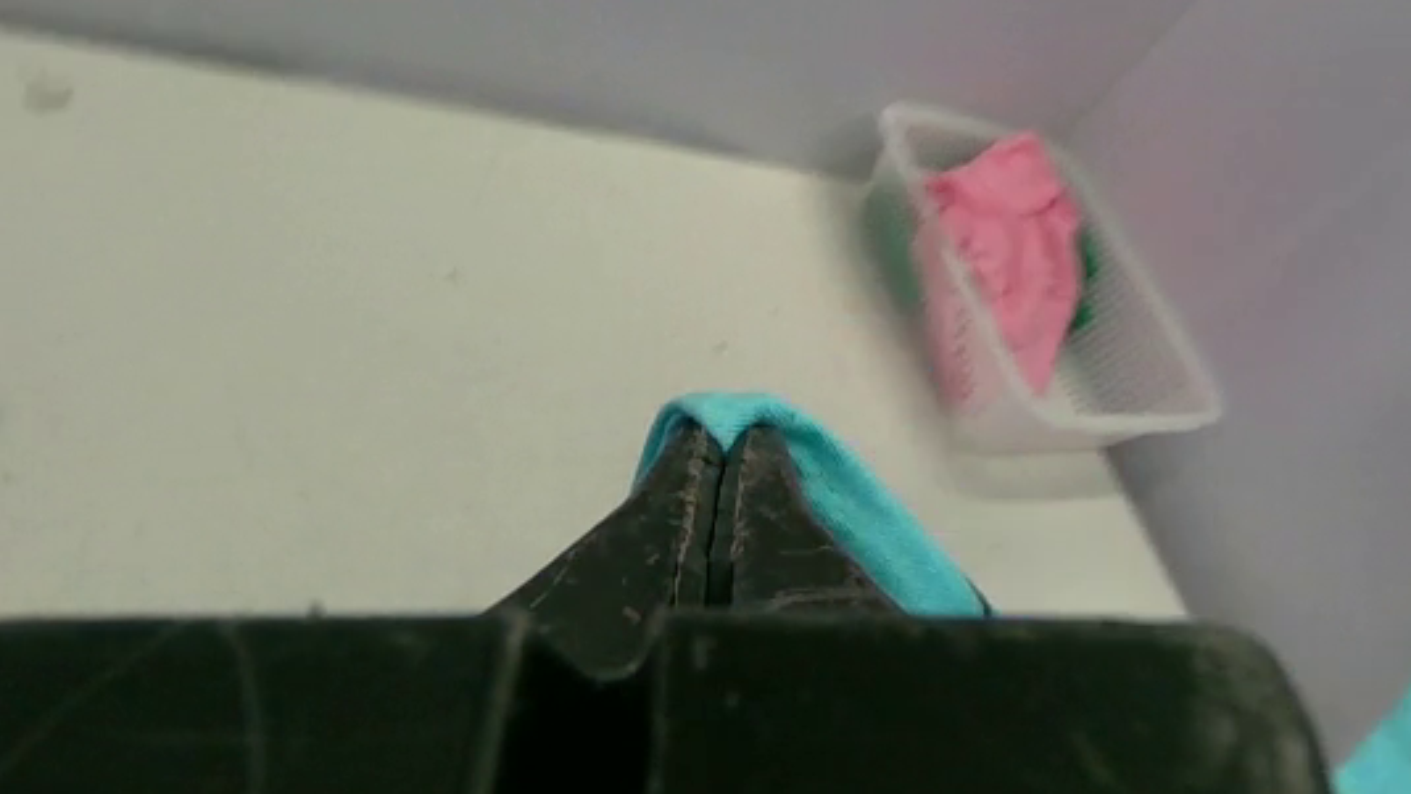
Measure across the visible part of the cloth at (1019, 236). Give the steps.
Real size ≈ 18.7 cm
Edges: (977, 155), (1067, 329)
Size in pixels = √((1067 - 977)² + (329 - 155)²) = 196 px
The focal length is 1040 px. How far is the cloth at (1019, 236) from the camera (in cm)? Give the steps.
Depth = focal length × real size / size in pixels = 1040 × 18.7 / 196 = 99.2 cm
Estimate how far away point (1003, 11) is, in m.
0.909
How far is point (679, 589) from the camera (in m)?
0.087
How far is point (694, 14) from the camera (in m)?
0.812
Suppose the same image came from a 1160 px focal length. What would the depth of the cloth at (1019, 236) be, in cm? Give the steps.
Depth = focal length × real size / size in pixels = 1160 × 18.7 / 196 = 110.7 cm
